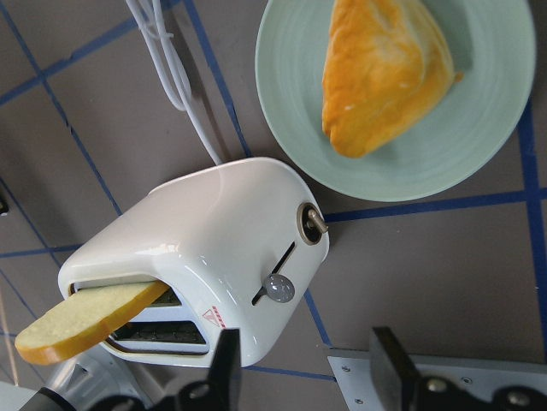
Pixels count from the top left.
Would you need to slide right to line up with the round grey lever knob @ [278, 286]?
Nope.

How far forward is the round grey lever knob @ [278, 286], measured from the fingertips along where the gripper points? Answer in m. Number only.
0.126

